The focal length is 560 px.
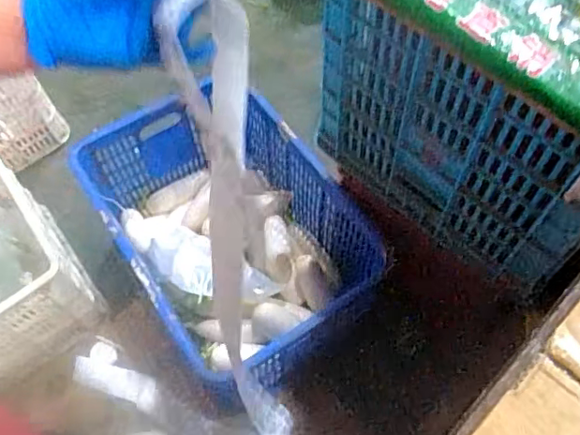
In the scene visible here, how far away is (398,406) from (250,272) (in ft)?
1.374

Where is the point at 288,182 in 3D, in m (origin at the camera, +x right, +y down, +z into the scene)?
(-0.004, -0.082, 1.307)

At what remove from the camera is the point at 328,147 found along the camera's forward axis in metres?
1.020

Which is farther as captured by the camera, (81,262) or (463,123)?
(81,262)

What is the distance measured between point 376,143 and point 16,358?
88.0 centimetres

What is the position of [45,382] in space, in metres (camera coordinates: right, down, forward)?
(-0.538, 0.362, 1.257)

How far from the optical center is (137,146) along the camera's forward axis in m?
1.263

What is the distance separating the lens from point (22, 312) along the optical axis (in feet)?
3.626

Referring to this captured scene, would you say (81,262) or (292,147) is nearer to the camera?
(292,147)

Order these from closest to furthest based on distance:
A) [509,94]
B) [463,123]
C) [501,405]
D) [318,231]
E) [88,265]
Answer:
1. [501,405]
2. [509,94]
3. [463,123]
4. [318,231]
5. [88,265]

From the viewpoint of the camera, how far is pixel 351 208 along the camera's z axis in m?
1.164

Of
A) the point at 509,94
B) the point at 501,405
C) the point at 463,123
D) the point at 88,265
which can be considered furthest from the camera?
the point at 88,265

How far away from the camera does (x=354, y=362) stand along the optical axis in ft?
3.841

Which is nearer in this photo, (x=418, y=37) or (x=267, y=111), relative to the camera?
(x=418, y=37)

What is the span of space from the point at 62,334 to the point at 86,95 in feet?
2.402

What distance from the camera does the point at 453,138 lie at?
0.727 m

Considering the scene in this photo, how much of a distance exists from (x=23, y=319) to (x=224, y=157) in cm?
82.8

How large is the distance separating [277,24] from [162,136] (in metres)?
0.779

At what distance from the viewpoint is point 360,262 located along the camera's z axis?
3.987ft

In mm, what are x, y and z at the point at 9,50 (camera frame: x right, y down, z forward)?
(-196, -117, 401)

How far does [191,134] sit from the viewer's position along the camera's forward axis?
127.6cm

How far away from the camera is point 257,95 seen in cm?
126.4

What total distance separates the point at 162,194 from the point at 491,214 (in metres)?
0.870
